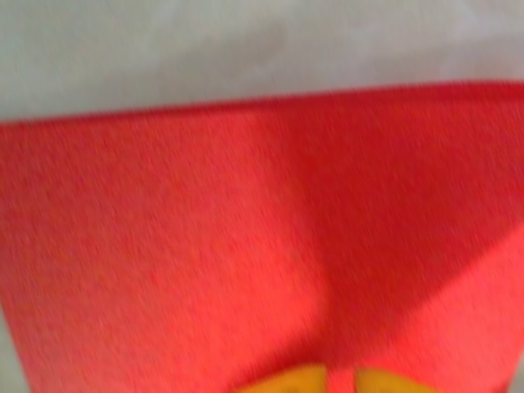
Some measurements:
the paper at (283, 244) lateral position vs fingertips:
0.9 cm to the left
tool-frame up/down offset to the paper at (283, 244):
3.2 cm up
